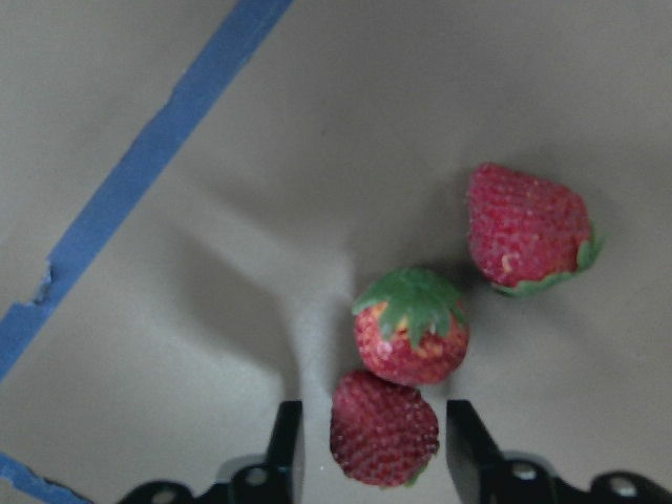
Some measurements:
camera depth of pixel 575,372 (centimetres) ... 16
pixel 260,19 depth from viewpoint (centimetres) ... 12
camera depth of pixel 439,371 (centimetres) ... 13
Euclidean pixel 575,372–pixel 235,210 (centimetres) ... 12
sensor-to-pixel 368,55 distance (centimetres) ... 13
